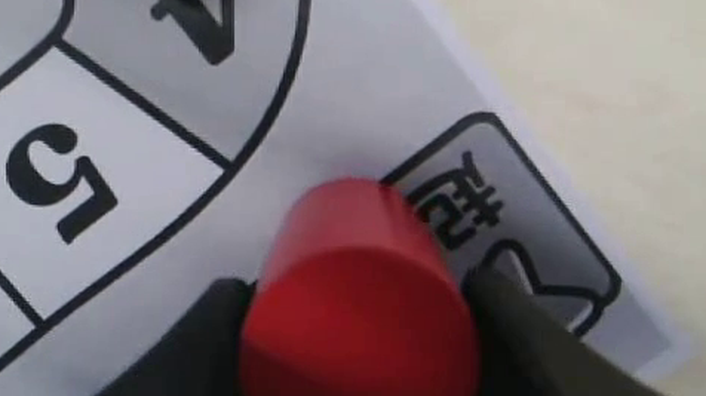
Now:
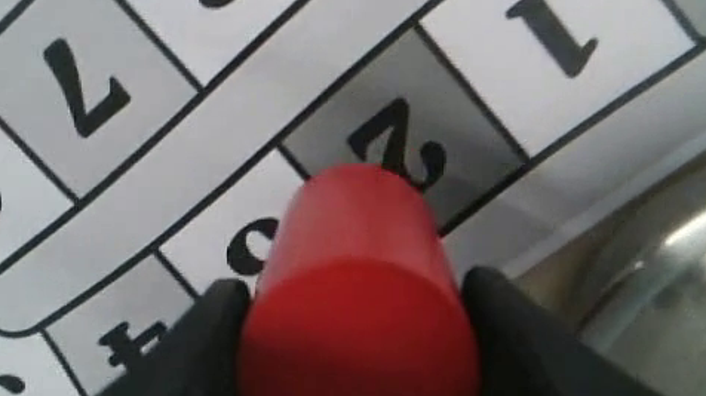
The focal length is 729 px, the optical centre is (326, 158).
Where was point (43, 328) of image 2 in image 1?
out of view
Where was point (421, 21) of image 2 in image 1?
hidden
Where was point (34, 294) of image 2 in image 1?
out of view
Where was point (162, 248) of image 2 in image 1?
out of view
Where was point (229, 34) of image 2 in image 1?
out of view
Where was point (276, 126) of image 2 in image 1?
out of view
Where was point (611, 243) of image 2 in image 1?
out of view
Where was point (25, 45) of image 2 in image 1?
out of view
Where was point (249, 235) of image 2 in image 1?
out of view
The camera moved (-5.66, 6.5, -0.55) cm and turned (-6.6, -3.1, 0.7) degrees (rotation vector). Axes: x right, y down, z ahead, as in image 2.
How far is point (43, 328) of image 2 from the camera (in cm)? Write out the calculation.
In image 1: out of view, so can't triangulate
Depth by eye ≈ 20.3 cm
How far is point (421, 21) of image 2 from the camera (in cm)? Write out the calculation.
In image 1: hidden, so can't triangulate
Depth by eye ≈ 17.4 cm
